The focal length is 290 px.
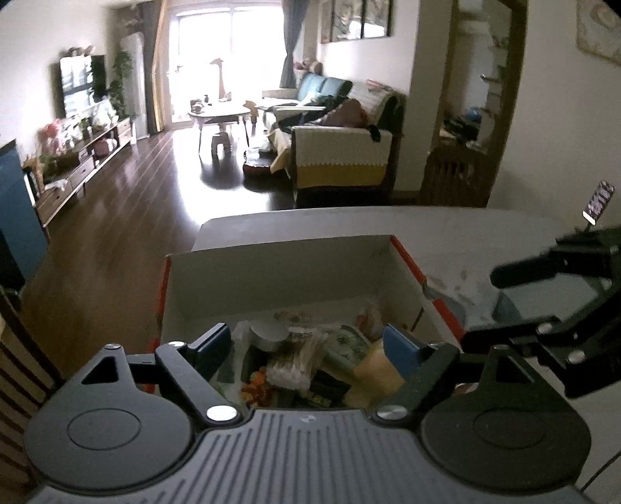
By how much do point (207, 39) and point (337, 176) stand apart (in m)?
3.62

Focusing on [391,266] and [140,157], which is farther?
[140,157]

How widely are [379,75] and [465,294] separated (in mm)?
2446

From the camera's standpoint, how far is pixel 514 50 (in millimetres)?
1669

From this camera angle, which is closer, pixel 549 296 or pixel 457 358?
pixel 457 358

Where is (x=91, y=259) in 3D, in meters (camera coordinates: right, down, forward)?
(-1.436, 0.014, 1.537)

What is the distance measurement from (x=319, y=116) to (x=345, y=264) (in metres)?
2.25

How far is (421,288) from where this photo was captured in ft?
0.96

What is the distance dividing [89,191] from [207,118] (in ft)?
4.88

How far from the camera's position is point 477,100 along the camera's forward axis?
310.1 centimetres

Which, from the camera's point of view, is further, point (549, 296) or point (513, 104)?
point (513, 104)

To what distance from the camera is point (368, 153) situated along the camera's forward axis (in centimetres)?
192.5

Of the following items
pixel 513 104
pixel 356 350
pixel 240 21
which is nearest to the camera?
pixel 356 350

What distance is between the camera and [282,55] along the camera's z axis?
382.5 centimetres

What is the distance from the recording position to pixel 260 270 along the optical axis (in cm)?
34.5

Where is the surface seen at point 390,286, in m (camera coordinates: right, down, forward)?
(0.106, 0.037, 0.367)

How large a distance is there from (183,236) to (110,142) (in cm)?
213.3

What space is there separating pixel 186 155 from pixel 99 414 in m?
3.53

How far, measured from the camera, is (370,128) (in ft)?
6.14

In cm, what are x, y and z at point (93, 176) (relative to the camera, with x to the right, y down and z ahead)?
(-249.2, -93.9, 259.3)

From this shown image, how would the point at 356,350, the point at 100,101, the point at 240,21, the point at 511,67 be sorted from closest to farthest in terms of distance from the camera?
1. the point at 356,350
2. the point at 511,67
3. the point at 100,101
4. the point at 240,21

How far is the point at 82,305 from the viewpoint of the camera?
125.5cm

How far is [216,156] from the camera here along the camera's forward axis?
10.069 ft
